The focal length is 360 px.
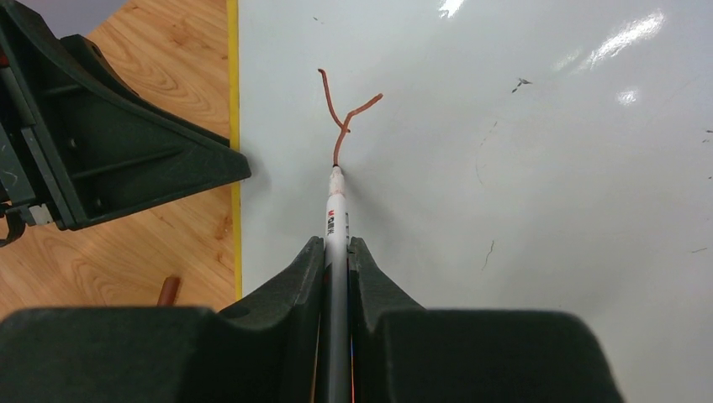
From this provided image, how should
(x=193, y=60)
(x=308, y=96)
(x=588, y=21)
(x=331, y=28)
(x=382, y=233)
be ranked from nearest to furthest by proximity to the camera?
(x=588, y=21) < (x=331, y=28) < (x=308, y=96) < (x=382, y=233) < (x=193, y=60)

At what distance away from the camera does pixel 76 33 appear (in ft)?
1.547

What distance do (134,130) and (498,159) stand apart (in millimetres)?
174

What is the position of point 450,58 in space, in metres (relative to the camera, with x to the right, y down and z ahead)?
(0.041, -0.059, 0.151)

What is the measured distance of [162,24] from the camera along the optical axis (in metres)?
0.454

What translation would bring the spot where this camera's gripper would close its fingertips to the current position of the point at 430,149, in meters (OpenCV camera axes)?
(0.043, -0.043, 0.025)

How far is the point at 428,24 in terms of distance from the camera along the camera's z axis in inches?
5.79

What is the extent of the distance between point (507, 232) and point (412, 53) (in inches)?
3.96

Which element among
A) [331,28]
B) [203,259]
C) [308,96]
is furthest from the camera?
[203,259]

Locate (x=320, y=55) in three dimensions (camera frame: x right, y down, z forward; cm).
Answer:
(-1.5, -6.7, 16.7)

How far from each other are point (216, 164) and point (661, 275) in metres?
0.227

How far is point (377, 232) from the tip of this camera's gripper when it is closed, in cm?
6.5

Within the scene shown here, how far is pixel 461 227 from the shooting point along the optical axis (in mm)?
192

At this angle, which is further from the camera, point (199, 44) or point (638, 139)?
point (199, 44)

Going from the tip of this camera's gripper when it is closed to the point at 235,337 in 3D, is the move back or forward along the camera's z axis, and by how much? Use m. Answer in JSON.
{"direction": "back", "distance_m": 0.106}

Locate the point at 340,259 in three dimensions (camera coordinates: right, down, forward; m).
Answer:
(-0.004, 0.021, 0.127)

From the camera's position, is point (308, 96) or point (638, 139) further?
point (308, 96)

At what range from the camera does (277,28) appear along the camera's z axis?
167 millimetres

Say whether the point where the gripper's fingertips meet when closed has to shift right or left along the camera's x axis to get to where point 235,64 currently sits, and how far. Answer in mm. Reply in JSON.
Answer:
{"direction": "left", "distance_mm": 53}

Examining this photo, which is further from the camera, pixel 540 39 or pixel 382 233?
pixel 382 233

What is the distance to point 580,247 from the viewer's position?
17.6cm

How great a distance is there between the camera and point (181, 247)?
1.149 feet

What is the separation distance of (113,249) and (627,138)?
16.19 inches

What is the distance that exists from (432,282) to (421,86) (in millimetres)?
118

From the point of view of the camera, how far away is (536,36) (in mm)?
137

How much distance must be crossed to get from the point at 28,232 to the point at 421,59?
42.8 centimetres

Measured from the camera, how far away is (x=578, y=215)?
168 millimetres
